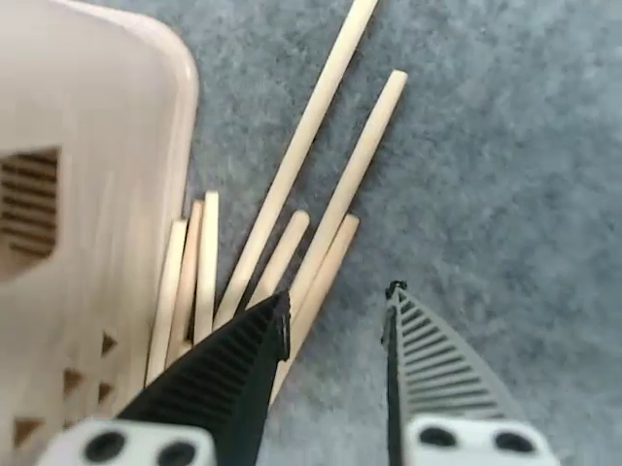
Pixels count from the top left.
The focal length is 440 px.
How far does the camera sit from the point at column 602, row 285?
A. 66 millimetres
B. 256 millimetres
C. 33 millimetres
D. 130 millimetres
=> D
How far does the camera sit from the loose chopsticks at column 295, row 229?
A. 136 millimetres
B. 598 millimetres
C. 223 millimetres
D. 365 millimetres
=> A
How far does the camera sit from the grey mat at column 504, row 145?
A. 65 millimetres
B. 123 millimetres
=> B
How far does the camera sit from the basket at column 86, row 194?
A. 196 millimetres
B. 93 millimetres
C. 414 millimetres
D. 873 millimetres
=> B
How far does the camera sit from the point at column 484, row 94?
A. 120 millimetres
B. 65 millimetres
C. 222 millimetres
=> A
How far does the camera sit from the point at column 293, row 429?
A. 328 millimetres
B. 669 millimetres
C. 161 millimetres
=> C
